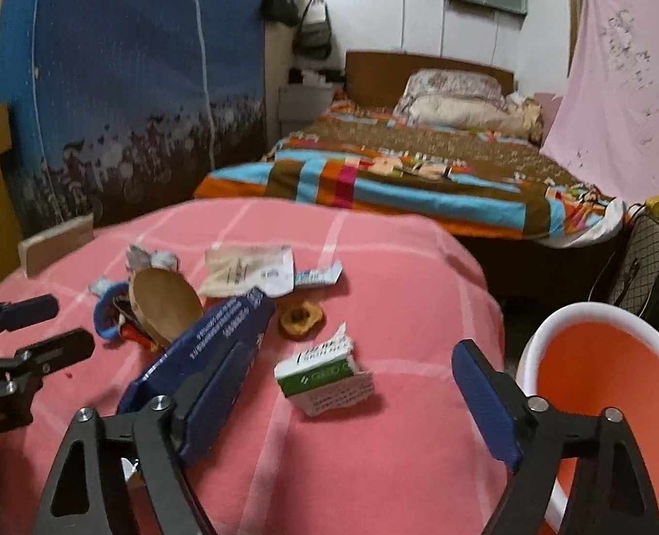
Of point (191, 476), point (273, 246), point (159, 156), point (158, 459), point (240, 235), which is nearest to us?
point (158, 459)

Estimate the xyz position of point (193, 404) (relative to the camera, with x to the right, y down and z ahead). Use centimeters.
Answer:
(-3.8, 3.8, 7.0)

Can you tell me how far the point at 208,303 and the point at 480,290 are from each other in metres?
0.207

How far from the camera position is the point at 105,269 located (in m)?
0.234

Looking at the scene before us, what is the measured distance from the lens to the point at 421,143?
122.8 cm

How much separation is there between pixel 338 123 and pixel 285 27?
3.804 feet

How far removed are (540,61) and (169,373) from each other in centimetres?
256.1

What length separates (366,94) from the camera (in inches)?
84.83

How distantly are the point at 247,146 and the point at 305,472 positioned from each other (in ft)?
5.662

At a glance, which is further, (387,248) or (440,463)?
(387,248)

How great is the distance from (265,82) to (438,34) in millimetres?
1507

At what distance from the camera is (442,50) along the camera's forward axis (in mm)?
1864

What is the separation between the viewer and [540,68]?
55.10 inches

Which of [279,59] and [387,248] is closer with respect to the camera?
[387,248]

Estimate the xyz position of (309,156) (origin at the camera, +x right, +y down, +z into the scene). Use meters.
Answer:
(-0.064, -0.336, 0.858)

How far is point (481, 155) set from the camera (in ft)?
3.646

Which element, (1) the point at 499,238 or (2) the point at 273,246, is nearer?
(2) the point at 273,246

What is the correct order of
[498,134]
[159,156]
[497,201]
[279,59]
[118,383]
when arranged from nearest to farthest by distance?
[118,383] < [497,201] < [159,156] < [498,134] < [279,59]

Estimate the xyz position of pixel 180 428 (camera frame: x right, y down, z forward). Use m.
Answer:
(-0.039, 0.042, 0.062)

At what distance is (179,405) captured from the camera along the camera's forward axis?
0.068 m

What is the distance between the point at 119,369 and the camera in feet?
0.470

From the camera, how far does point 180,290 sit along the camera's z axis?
0.504 feet

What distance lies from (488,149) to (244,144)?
4.277 ft
